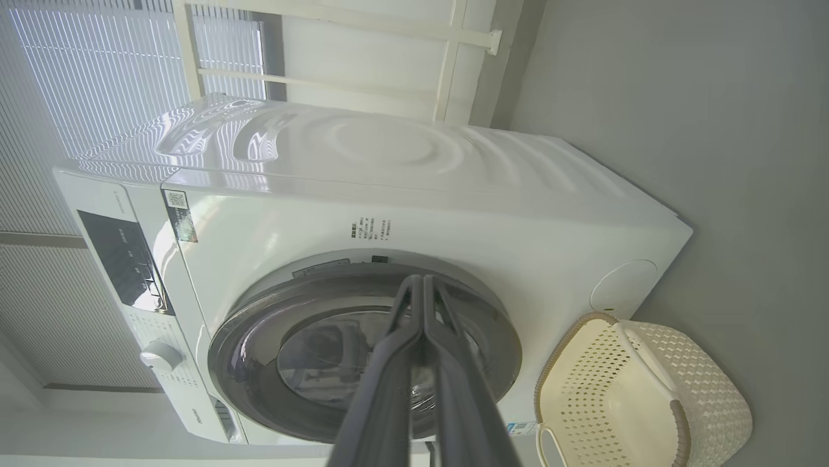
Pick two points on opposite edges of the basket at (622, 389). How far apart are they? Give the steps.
Real size ≈ 28.4 cm
Opposite edges: (535, 389), (736, 389)
Size in pixels = 736 − 535 = 201 px
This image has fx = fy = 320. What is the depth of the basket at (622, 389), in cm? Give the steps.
Depth = focal length × real size ÷ size in pixels = 320 × 28.4 ÷ 201 = 45.2 cm
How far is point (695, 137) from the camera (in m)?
0.44
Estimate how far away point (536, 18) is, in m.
0.90
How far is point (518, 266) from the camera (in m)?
0.42
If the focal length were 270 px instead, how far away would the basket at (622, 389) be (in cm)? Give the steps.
Depth = focal length × real size ÷ size in pixels = 270 × 28.4 ÷ 201 = 38.1 cm
